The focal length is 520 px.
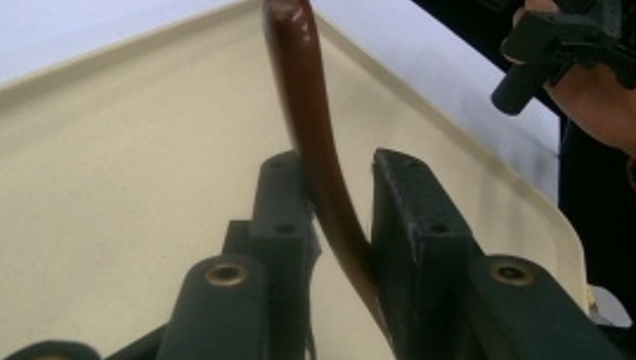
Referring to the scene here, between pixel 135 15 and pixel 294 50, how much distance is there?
0.745 ft

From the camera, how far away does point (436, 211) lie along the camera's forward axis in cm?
8.2

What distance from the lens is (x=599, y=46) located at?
251 mm

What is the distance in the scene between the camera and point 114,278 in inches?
6.56

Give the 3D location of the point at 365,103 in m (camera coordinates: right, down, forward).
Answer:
(0.031, -0.051, 0.342)

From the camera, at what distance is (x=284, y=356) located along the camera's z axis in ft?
0.264

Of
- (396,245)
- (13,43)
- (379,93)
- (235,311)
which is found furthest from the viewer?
(379,93)

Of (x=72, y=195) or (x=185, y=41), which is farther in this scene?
(x=185, y=41)

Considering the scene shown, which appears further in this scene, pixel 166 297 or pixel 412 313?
pixel 166 297

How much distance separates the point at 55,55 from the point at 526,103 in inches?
11.99

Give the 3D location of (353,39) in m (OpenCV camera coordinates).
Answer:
(0.028, -0.112, 0.407)

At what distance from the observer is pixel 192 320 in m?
0.061

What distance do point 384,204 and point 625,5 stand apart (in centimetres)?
26.2

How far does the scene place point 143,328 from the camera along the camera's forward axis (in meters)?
0.162

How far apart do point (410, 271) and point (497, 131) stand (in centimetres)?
39.6

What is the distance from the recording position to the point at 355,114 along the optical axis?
1.064 feet

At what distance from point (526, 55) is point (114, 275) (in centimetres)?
20.3

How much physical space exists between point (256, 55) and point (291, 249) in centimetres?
24.6

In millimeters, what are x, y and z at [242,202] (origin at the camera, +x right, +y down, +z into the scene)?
(-33, 10, 221)

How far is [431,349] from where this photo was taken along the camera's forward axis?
0.266ft

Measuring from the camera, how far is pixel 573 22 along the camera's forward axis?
239 millimetres

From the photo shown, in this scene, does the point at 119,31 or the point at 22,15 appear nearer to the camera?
the point at 22,15

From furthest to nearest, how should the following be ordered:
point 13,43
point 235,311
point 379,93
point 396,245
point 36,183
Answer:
1. point 379,93
2. point 13,43
3. point 36,183
4. point 396,245
5. point 235,311
